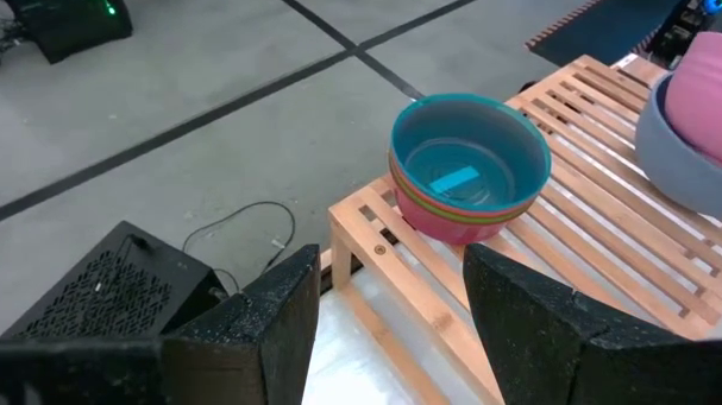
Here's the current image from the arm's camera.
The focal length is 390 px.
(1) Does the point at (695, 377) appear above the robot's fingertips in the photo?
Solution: No
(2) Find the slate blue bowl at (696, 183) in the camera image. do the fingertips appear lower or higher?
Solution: Lower
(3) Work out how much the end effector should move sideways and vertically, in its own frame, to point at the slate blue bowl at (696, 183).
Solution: 26.2cm right and 4.1cm down
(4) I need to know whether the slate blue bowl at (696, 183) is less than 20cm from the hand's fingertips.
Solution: No
